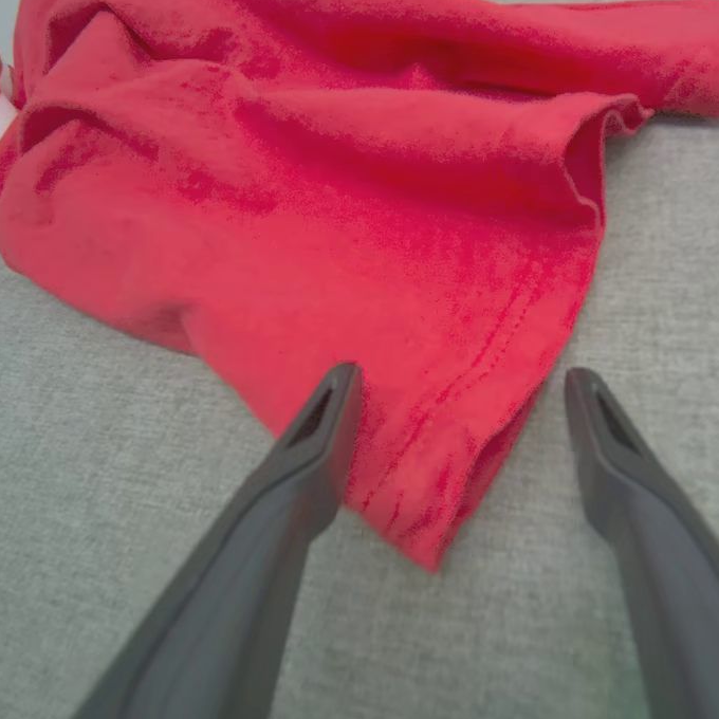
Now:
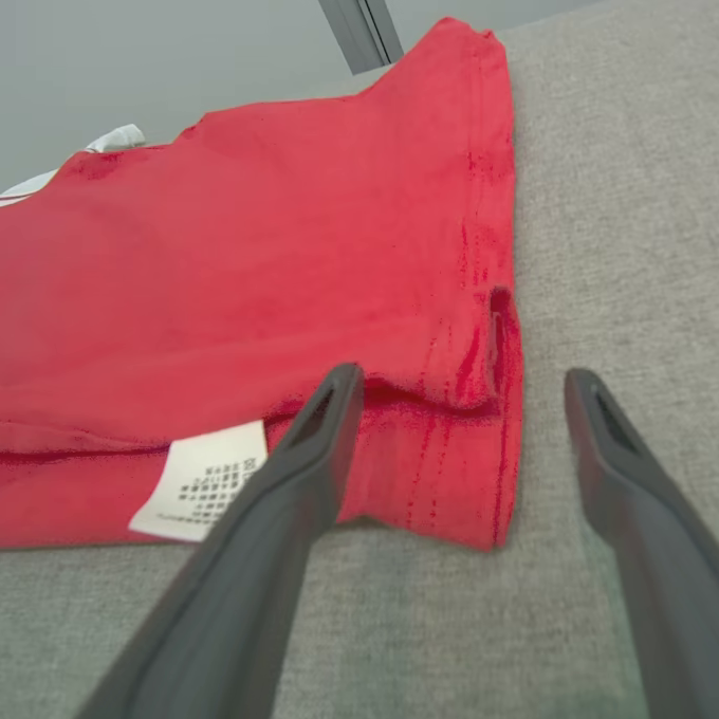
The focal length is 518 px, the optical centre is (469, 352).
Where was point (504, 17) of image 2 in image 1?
out of view
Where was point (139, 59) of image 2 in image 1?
out of view
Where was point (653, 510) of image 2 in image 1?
on the gripper
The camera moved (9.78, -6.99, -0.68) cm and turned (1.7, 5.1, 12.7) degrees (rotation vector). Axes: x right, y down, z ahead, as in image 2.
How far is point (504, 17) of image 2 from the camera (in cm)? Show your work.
Same point in image 1: out of view, so can't triangulate
Depth ≈ 52.9 cm
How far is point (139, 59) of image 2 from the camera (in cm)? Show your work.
Same point in image 1: out of view, so can't triangulate
Depth ≈ 56.8 cm
